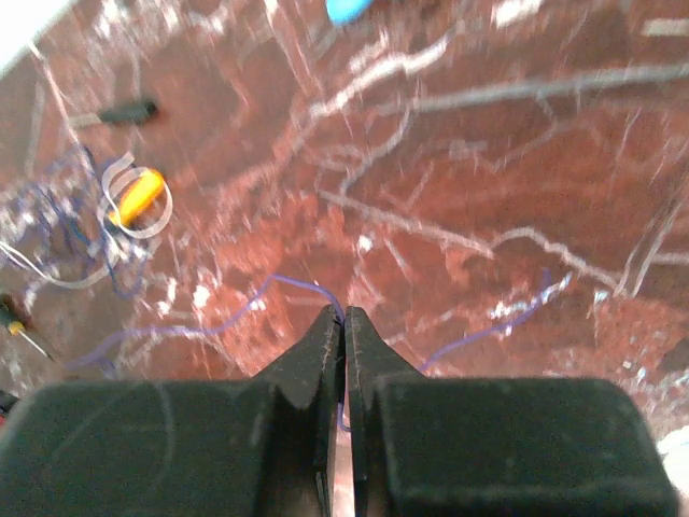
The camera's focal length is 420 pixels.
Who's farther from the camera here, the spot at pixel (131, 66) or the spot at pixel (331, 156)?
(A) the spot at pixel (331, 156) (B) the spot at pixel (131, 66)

(B)

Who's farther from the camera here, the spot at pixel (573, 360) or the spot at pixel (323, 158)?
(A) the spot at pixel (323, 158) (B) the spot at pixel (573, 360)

(A)

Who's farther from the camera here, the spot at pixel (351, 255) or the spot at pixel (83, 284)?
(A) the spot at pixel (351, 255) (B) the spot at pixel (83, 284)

(B)

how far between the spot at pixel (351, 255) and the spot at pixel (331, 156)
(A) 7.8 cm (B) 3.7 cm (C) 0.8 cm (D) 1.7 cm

(A)

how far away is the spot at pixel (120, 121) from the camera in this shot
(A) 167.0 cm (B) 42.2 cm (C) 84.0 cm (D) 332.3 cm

(B)

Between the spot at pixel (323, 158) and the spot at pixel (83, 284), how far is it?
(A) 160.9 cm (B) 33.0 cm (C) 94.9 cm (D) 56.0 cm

(B)

